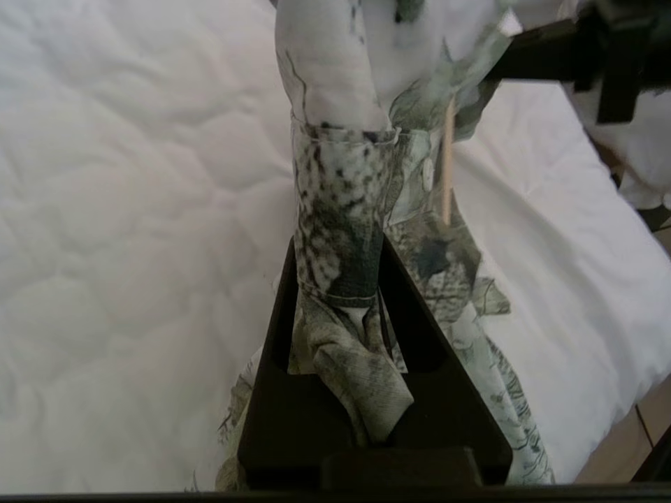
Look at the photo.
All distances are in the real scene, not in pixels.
(1) Pixel (165, 195) from pixel (94, 371), distance? No need to be exact. Reply in plain English.
Solution: Going straight from pixel (165, 195) to pixel (94, 371) covers 0.14 m.
(2) At what distance from the camera does pixel (60, 412) appear? No need to be exact. Reply in plain English.
Solution: Pixel (60, 412) appears at a camera distance of 0.29 m.
(3) Pixel (83, 186) is how far from the camera? No need to be exact. Reply in plain English.
Solution: Looking through the camera, pixel (83, 186) is about 0.32 m away.
(4) If I'm looking through this camera, how far away is pixel (94, 371)? No need to be exact. Reply in plain English.
Solution: The estimated depth of pixel (94, 371) from the camera is 0.29 m.
(5) Who's farther from the camera here, pixel (120, 123) or pixel (232, 82)? Reply in plain English.
Solution: Between pixel (120, 123) and pixel (232, 82), the more distant from the lens is pixel (232, 82).
(6) What is the distance between the camera and pixel (108, 314)? No need to be exact. Reply in plain English.
Solution: Pixel (108, 314) has a depth from the camera of 0.31 m.
